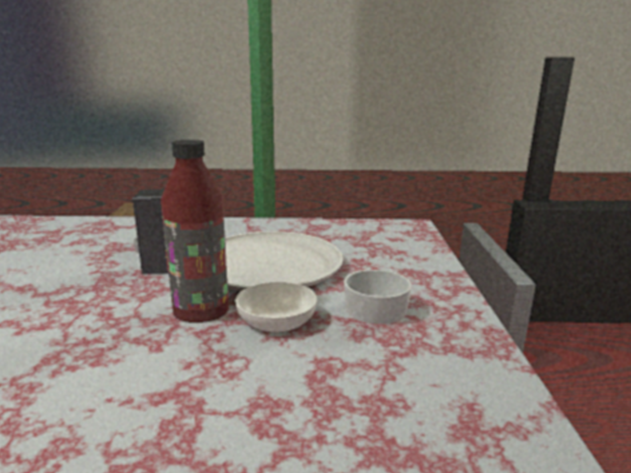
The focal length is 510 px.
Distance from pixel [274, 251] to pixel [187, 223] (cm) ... 22.7
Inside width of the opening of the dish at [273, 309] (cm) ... 7.8
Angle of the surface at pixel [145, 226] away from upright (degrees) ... 0
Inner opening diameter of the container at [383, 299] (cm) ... 6.5
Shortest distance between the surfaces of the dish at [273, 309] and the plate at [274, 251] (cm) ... 0.6
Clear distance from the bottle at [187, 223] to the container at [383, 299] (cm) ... 12.2
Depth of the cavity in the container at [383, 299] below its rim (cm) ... 2.8
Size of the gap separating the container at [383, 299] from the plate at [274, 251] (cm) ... 4.1
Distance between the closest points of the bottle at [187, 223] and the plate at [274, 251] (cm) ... 1.0
